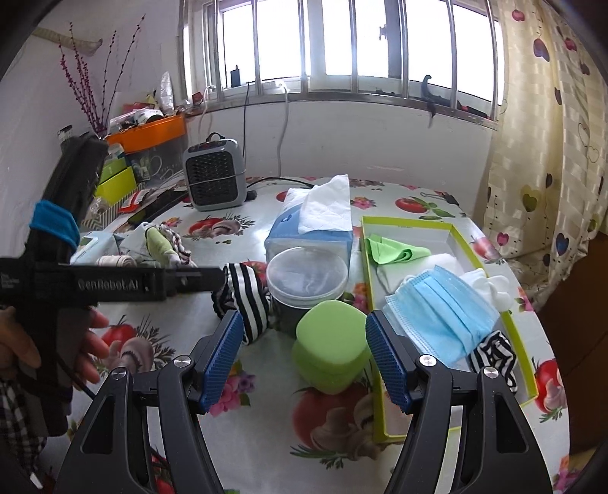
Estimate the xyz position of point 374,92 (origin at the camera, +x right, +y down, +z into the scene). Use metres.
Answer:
(0.200, -0.450, 0.509)

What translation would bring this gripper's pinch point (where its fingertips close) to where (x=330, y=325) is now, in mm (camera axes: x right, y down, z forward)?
(18, 10, 21)

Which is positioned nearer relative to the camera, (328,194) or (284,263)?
(284,263)

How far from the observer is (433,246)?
0.31m

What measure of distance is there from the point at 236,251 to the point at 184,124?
632mm

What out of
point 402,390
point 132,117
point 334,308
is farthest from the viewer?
point 132,117

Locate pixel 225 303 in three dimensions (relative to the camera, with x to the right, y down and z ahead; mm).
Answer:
(-77, 49, 223)

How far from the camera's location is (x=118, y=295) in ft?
0.29

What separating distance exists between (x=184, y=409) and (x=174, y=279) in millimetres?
95

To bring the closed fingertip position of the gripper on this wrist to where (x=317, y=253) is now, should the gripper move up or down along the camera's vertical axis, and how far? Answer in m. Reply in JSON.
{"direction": "up", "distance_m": 0.038}

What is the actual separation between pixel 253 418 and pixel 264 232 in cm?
26.8

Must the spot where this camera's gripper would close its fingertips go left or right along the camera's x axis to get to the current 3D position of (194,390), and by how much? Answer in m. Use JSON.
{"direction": "left", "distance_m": 0.038}

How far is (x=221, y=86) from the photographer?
571 millimetres

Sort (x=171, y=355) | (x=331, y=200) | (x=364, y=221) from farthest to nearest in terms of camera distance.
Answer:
(x=364, y=221), (x=331, y=200), (x=171, y=355)

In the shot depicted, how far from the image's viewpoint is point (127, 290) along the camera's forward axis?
0.09 metres

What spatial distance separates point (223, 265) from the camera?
0.30m

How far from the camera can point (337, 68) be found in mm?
527

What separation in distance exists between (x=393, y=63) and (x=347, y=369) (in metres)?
0.77

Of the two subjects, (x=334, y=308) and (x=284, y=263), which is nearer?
(x=334, y=308)

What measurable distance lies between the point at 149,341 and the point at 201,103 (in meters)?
0.76

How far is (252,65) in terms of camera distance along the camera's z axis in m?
0.55

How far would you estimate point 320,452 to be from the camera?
125 mm

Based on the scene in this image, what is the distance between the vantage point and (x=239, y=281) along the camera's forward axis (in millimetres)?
197

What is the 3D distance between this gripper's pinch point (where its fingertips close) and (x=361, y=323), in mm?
45

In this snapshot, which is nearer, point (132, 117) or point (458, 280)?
point (458, 280)

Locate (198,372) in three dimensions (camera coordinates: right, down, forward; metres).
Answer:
(-0.037, 0.041, 0.069)

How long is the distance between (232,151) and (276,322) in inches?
12.18
